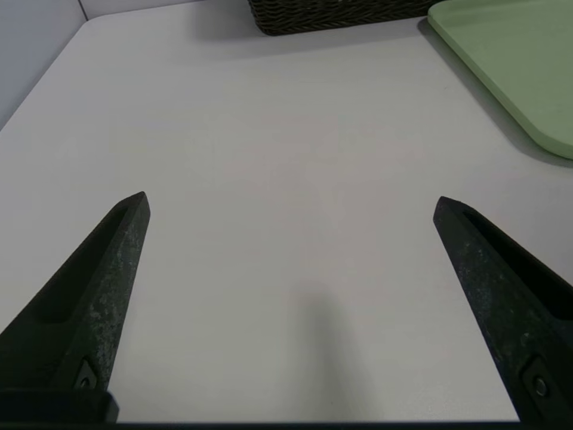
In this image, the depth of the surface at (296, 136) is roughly 29.2 centimetres.
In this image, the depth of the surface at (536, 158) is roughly 25.4 centimetres.
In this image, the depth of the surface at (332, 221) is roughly 23.0 centimetres.
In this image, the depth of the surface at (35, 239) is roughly 23.9 centimetres.
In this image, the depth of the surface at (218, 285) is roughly 20.5 centimetres.
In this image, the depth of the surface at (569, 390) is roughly 7.1 centimetres.
